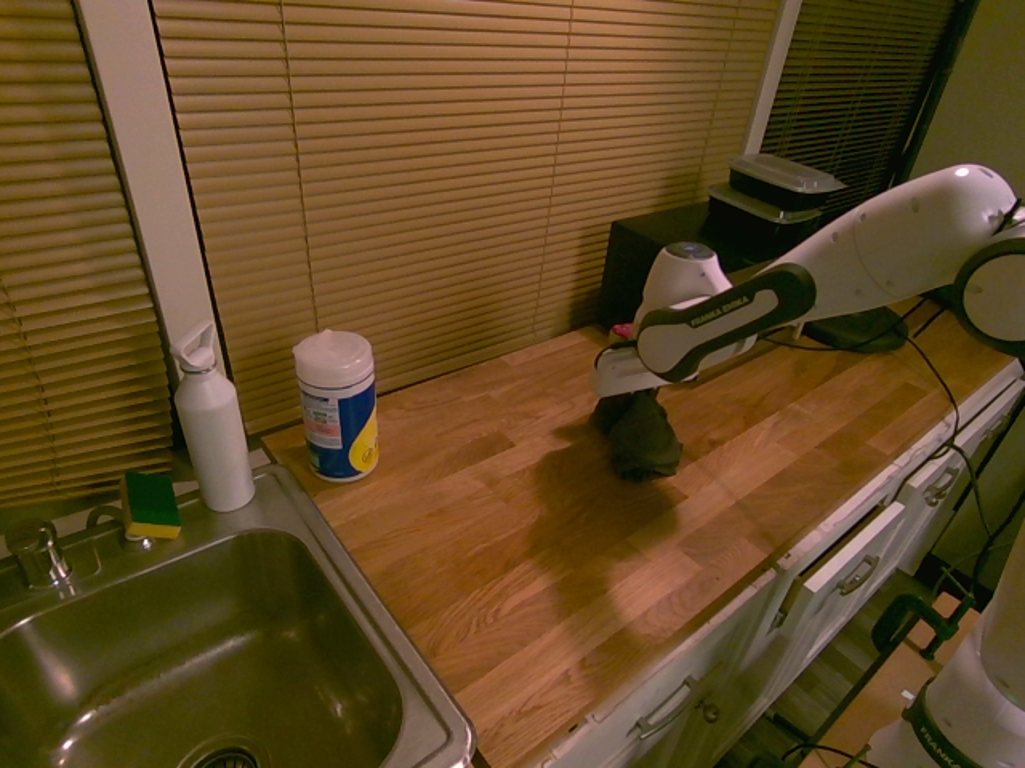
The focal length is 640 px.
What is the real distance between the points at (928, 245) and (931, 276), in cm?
3.6
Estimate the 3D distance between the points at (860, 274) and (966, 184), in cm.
11.6
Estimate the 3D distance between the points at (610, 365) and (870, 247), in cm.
41.0
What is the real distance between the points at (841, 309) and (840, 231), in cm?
8.2
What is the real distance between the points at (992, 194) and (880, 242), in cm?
9.2
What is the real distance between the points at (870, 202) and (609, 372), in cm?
42.5
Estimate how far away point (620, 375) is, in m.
0.99
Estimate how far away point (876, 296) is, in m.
0.66
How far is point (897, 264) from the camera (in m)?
0.61
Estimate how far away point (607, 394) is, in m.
1.00
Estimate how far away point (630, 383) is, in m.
1.01
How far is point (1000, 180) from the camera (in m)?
0.56
